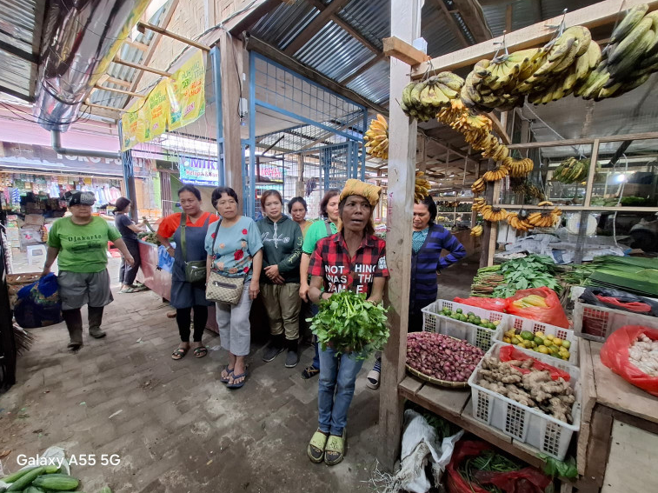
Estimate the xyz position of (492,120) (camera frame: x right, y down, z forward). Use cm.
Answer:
(190, -147, 311)

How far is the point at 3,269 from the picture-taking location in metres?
2.81

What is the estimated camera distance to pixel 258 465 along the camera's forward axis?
2028mm

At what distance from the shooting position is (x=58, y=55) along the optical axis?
335cm

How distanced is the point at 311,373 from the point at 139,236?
17.4ft

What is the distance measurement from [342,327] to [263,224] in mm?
1941

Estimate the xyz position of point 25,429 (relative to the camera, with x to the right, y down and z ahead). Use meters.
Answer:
(-2.53, 1.52, 2.29)

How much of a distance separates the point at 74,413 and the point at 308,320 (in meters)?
2.55

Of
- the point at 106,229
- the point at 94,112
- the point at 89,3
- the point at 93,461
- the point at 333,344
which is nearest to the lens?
the point at 333,344

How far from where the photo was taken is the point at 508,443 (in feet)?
4.83

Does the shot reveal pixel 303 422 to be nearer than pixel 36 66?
Yes

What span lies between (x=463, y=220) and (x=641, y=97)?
10.7m

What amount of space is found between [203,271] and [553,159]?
11.5m

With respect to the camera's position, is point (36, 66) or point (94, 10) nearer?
point (94, 10)

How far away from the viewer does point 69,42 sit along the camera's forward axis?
9.95 feet

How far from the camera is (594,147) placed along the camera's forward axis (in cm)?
365

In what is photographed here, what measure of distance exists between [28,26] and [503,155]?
264 inches

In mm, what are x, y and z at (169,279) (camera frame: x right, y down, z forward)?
(-2758, 573, 4713)

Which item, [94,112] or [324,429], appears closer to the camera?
[324,429]

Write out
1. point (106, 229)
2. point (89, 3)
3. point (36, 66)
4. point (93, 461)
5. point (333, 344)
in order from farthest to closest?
point (36, 66), point (106, 229), point (89, 3), point (93, 461), point (333, 344)

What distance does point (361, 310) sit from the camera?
162cm

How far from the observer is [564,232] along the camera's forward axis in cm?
587

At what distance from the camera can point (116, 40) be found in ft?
9.60
